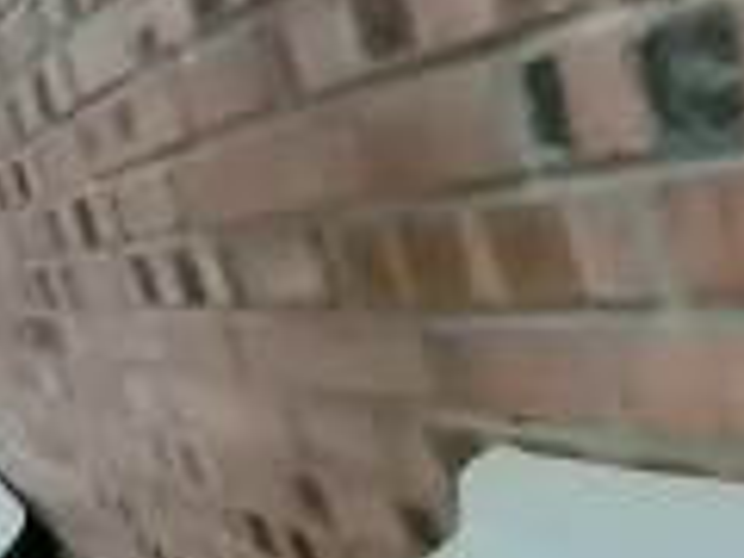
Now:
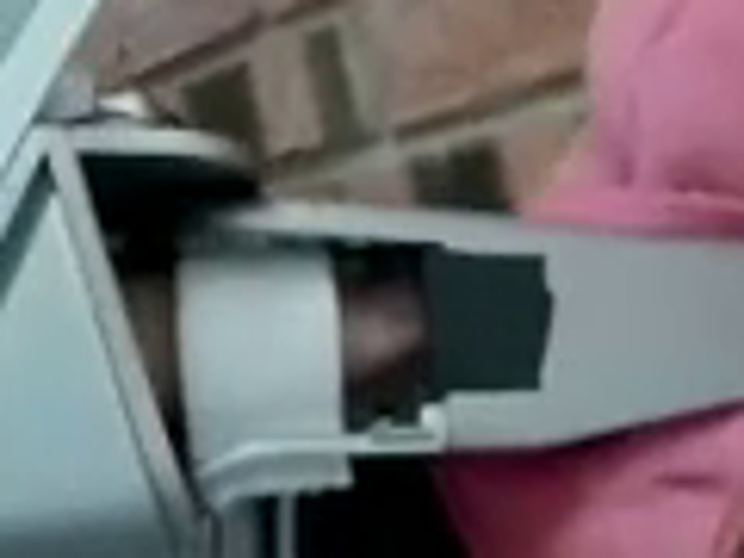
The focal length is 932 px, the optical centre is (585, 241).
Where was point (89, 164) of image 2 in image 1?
moved
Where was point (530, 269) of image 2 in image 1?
moved
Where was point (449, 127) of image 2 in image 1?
out of view
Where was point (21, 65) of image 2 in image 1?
moved
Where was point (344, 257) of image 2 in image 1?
moved
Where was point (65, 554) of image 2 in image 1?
moved
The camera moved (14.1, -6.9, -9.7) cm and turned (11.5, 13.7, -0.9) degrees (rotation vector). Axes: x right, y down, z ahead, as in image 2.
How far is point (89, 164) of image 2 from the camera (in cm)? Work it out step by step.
Same point in image 1: it moved, so can't triangulate
Estimated depth ~ 9.8 cm
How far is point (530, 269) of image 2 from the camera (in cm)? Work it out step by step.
Same point in image 1: it moved, so can't triangulate
Estimated depth ~ 12.7 cm
